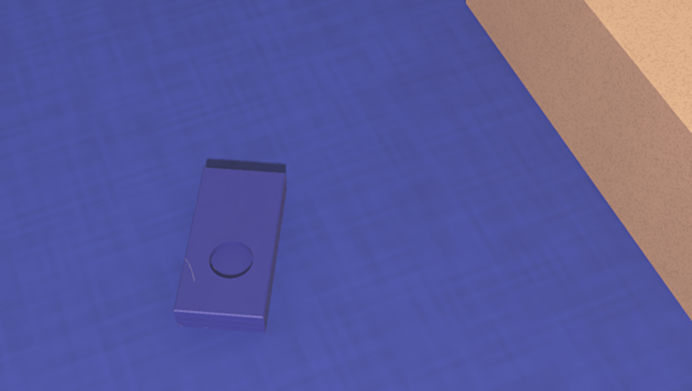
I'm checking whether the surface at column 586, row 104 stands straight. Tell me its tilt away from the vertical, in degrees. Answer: 0 degrees.
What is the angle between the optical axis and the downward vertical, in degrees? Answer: 35 degrees.
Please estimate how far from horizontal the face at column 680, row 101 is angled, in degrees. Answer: 0 degrees.
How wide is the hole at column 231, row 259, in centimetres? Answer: 1.7 cm.
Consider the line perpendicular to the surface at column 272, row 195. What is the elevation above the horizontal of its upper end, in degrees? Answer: 90 degrees.
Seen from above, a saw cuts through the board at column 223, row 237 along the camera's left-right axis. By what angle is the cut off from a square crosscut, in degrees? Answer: 5 degrees.
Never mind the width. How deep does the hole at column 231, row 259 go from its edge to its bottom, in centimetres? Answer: 0.3 cm.
